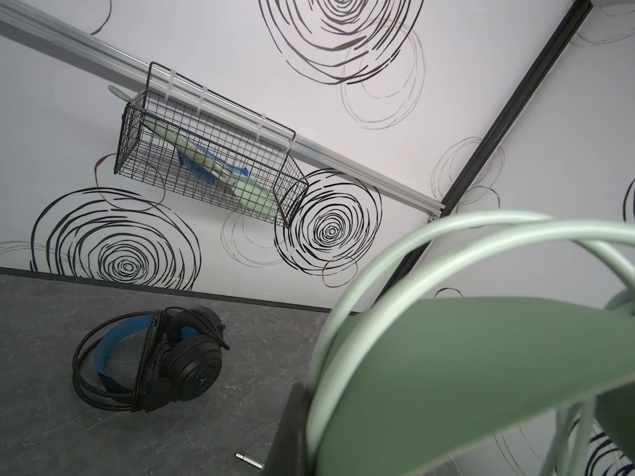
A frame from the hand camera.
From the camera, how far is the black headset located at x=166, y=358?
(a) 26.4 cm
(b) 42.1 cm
b
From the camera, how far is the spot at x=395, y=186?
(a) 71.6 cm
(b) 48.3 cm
a
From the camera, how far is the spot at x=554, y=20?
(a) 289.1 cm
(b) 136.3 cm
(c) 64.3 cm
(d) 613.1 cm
c
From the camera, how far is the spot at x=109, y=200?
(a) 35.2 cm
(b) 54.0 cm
b
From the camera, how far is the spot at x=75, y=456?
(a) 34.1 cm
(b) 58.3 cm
a
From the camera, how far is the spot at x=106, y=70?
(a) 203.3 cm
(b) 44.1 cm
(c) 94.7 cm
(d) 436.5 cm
b
